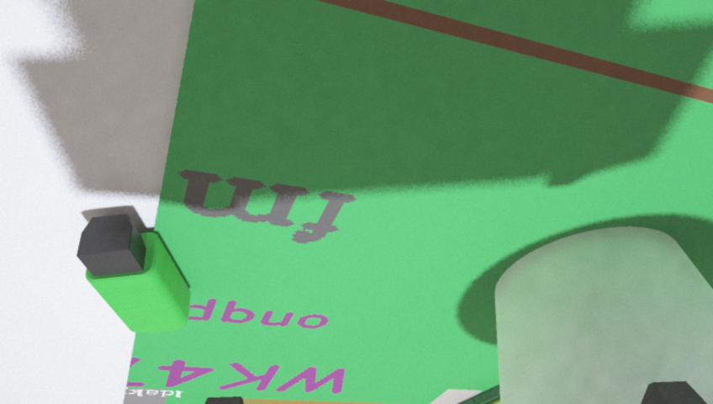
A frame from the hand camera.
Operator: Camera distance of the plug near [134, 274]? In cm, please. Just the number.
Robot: 16.0
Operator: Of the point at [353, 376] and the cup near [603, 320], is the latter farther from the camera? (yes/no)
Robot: no
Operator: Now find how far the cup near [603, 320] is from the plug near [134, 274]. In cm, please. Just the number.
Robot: 12.9
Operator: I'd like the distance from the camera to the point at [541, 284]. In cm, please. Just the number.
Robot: 18.6
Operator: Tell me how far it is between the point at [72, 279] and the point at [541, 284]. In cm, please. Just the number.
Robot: 14.6
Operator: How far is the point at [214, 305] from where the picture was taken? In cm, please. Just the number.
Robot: 20.7
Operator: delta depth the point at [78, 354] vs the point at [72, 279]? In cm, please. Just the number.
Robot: 4.4
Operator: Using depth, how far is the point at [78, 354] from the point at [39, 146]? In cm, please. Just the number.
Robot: 12.1
